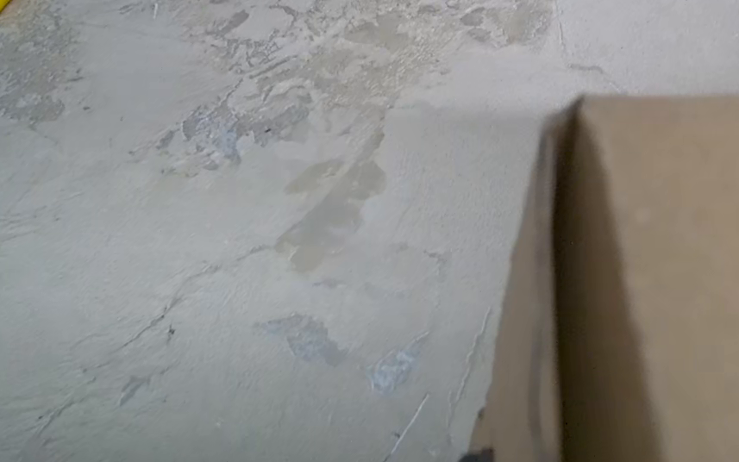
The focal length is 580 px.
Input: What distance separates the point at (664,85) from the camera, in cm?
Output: 25.5 cm
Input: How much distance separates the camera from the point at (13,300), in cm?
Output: 30.8 cm
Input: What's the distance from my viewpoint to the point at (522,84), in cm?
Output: 27.9 cm
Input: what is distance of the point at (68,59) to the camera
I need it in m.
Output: 0.374 m
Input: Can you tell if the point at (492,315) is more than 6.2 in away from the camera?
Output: yes
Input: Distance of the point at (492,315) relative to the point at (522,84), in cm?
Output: 11.3 cm
